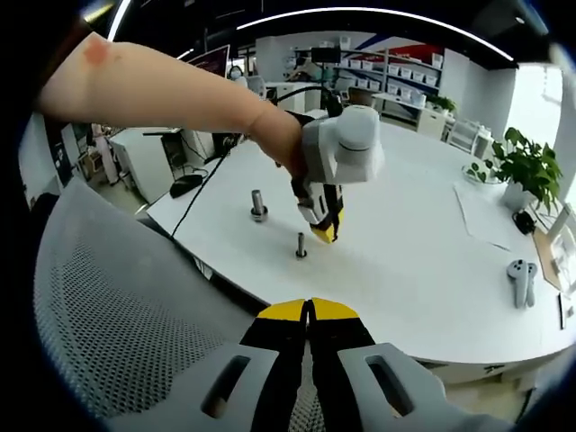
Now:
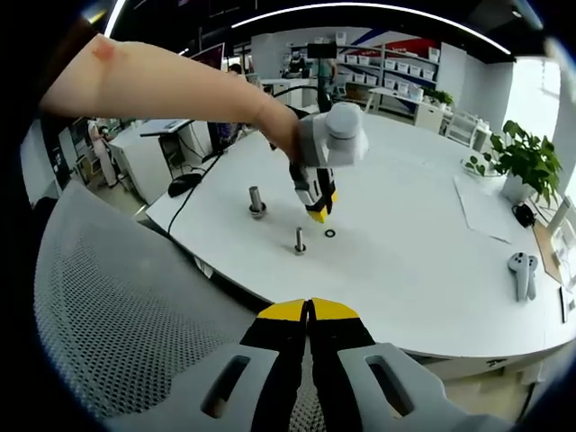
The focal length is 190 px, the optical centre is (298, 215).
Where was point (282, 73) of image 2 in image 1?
[285, 76]
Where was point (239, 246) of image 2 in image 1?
[241, 249]
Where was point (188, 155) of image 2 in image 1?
[190, 155]
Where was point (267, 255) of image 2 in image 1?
[268, 259]
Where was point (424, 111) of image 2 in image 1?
[426, 117]
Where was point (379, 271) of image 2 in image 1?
[379, 277]
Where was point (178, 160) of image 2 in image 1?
[180, 160]
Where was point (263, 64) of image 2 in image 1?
[267, 67]
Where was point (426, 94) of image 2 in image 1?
[428, 99]
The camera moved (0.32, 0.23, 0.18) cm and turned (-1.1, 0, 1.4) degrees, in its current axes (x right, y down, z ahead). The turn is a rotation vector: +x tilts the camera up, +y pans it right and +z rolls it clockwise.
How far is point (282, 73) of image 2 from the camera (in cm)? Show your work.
Match in image 1: (285, 76)
Lens distortion: too large to triangulate
Depth by eye ~ 406.1 cm
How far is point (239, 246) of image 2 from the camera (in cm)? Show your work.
Match in image 1: (241, 249)
Lens distortion: small
Corrected for the turn = (241, 249) rotated by (1.1, 0, -1.4) degrees = (242, 247)
Shift in x = 242 - 239 = 3 px, too small to triangulate
Depth by eye ~ 34.1 cm
